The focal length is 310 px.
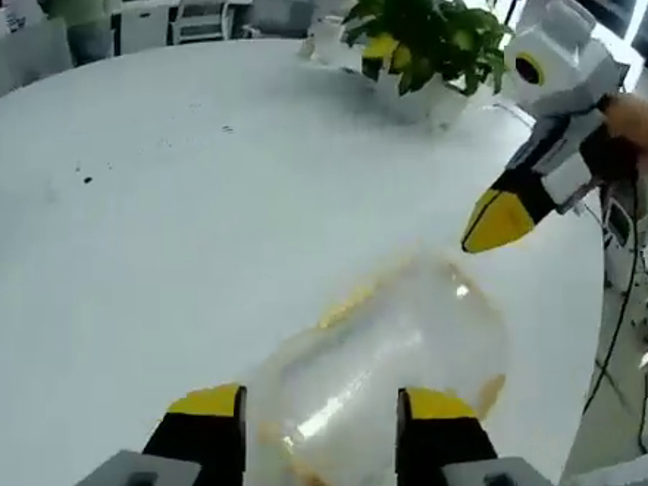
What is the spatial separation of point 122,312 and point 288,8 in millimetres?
2985

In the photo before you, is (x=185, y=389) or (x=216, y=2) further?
(x=216, y=2)

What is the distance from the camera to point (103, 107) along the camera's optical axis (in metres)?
0.416

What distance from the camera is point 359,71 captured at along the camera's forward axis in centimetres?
81.9

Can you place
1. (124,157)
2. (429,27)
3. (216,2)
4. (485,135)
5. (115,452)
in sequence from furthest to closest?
1. (216,2)
2. (485,135)
3. (429,27)
4. (124,157)
5. (115,452)

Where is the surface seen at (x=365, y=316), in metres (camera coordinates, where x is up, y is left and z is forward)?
(-0.064, -0.036, 0.267)

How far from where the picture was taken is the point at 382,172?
0.436 m

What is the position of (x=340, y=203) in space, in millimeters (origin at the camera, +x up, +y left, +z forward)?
(46, -19, 364)

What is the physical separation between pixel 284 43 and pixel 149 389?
1106 millimetres

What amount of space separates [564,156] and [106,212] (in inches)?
15.74

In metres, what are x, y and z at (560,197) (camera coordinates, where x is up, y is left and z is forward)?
(0.028, -0.146, 0.150)

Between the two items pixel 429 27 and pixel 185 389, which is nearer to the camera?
pixel 185 389

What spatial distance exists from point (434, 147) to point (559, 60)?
1.401 feet

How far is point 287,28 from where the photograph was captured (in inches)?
92.51

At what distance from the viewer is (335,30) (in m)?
0.677

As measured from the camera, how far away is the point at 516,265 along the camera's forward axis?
1.224 ft

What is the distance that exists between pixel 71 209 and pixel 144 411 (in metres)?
0.239

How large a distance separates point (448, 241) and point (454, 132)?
16.09 inches

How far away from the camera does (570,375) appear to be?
263 millimetres

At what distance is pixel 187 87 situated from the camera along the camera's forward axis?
51.1 centimetres

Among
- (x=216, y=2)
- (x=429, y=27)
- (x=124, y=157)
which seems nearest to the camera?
(x=124, y=157)

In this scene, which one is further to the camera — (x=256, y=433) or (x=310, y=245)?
(x=310, y=245)

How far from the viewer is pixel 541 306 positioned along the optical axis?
0.330m
